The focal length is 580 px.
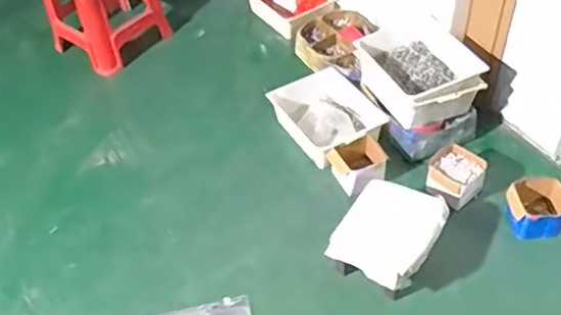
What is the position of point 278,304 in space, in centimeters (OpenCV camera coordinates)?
(-0.5, 39.5, 154.6)

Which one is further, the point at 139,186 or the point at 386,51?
the point at 386,51

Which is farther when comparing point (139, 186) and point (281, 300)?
point (139, 186)

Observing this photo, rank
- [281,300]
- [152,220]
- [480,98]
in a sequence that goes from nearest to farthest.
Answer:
[281,300], [152,220], [480,98]

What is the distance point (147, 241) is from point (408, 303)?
77.2cm

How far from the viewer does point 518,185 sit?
1717mm

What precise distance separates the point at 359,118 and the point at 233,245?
66.1 centimetres

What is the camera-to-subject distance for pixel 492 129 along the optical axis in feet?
6.528

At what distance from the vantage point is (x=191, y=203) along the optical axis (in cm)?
179.7

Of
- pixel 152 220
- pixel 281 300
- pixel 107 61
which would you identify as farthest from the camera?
pixel 107 61

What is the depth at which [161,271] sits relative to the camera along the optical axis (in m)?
1.646

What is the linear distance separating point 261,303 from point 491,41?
1.110 metres

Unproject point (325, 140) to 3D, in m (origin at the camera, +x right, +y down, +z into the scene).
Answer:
(0.156, -0.059, 2.006)

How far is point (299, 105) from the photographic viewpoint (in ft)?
6.901

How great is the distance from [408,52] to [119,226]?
1116 millimetres

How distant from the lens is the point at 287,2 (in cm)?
258.4

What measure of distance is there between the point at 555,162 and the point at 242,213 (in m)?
0.991

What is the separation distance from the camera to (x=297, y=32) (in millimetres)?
2362

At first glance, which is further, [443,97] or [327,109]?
[327,109]

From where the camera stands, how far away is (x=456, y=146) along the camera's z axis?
1810 mm

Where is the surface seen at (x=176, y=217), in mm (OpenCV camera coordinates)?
(-317, 184, 1762)

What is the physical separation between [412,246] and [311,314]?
319 millimetres

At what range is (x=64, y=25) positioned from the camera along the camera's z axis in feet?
7.546
